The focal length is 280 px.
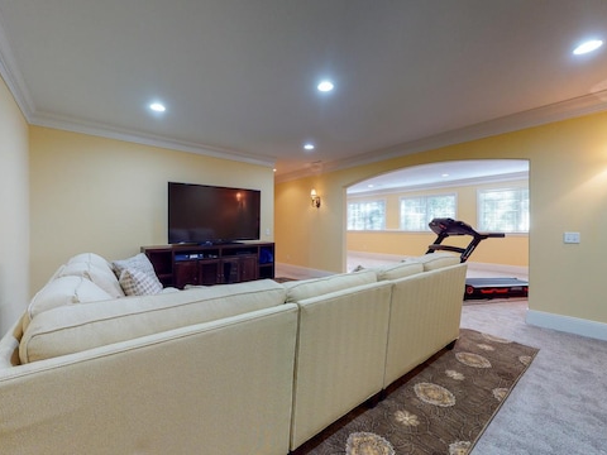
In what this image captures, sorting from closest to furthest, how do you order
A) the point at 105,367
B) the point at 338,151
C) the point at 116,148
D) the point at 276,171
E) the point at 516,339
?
the point at 105,367
the point at 516,339
the point at 116,148
the point at 338,151
the point at 276,171

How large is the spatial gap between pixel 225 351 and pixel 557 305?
12.6ft

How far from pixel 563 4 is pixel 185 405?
2.82 m

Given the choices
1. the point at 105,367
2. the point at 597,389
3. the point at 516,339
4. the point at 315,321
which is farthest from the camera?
the point at 516,339

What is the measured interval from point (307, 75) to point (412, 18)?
35.5 inches

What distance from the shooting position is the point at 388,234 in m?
8.95

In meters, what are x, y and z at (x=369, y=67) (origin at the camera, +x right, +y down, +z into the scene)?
(0.54, -1.31, 2.29)

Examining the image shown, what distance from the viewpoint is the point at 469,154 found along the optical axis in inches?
151

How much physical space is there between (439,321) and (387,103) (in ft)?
7.21

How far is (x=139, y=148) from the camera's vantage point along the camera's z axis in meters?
3.92

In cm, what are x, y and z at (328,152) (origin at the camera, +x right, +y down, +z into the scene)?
(42, -133, 493)

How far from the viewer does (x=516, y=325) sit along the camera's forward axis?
3305 millimetres

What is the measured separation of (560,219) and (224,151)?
4.65 metres

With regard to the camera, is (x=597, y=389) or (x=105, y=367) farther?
(x=597, y=389)

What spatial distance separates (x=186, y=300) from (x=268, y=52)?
74.6 inches

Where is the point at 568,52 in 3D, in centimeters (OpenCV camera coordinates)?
(199, -132, 214)

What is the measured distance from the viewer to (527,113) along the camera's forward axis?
10.6 feet

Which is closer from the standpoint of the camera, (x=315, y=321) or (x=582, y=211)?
(x=315, y=321)

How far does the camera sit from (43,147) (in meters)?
3.23

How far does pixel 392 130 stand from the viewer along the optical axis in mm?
3831

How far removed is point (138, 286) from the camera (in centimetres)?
199

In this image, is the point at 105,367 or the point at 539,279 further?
the point at 539,279

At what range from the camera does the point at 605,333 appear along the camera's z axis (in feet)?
9.58
